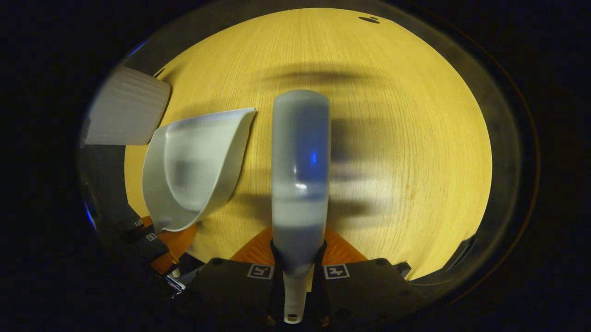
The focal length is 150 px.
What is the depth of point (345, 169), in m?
0.13
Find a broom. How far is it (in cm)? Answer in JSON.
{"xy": [300, 175], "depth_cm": 8.4}
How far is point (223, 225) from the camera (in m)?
0.17
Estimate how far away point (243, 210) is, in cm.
15.6
